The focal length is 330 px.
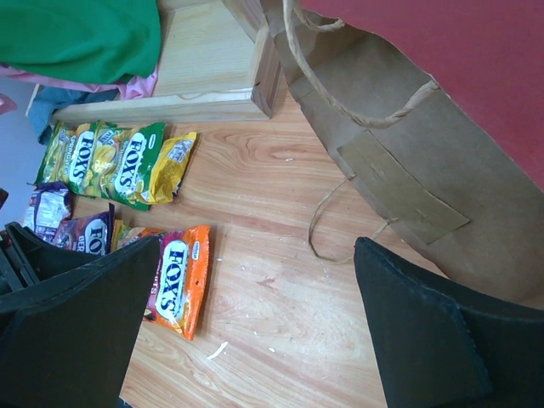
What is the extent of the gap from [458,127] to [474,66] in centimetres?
20.5

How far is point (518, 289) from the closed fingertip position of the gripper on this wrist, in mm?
175

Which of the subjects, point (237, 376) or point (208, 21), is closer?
point (237, 376)

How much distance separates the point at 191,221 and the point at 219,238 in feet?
0.184

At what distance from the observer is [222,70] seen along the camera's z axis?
0.499 meters

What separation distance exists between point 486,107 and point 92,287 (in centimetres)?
15.7

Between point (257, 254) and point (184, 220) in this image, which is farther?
point (184, 220)

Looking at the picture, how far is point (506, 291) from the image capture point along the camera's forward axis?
8.14 inches

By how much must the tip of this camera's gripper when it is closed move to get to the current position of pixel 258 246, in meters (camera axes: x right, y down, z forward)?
(-0.006, 0.034, 0.246)

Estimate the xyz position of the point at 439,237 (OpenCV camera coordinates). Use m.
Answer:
(0.136, 0.028, 0.262)

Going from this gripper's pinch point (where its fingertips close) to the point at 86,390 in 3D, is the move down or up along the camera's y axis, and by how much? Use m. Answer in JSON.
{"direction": "down", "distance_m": 0.033}

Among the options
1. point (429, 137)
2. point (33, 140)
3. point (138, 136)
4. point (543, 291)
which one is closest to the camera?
point (543, 291)

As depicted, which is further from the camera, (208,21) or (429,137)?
(208,21)

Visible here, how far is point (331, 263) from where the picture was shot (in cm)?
34.8

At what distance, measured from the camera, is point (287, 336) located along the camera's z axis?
35.0cm

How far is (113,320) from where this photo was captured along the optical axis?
0.107m

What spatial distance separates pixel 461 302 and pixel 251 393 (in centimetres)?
33.6

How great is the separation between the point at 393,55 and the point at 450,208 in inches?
7.42

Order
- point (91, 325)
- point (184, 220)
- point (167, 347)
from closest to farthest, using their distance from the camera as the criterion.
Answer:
point (91, 325)
point (167, 347)
point (184, 220)

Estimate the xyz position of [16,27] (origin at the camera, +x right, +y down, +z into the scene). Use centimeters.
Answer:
(-38.2, -26.3, 49.5)

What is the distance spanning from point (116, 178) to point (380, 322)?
1.601 ft

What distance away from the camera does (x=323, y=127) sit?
36.7cm

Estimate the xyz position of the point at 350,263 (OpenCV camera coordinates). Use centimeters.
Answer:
(8.3, 6.4, 33.9)

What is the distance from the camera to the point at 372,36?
0.359 m

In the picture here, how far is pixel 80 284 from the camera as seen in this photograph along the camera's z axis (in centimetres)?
9.0

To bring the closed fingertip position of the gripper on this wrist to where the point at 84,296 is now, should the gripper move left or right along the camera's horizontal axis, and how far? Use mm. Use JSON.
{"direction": "left", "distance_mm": 45}

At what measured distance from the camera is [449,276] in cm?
23.3
